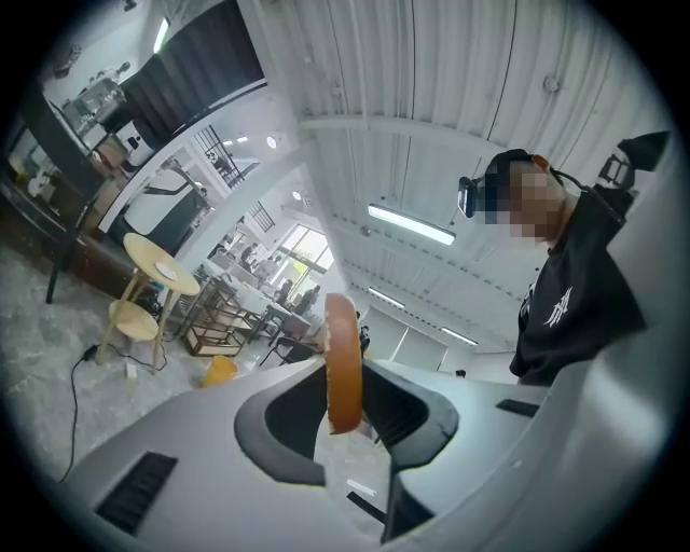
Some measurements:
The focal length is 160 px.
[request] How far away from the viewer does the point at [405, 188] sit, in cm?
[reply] ~171.0 cm
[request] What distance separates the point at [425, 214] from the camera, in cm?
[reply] ~185.3 cm
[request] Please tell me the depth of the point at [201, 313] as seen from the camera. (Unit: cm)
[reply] ~126.6 cm
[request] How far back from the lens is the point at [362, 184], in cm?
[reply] ~201.6 cm
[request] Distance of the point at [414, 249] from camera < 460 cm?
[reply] yes
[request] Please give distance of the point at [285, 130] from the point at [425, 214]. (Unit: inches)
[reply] ~78.2 in
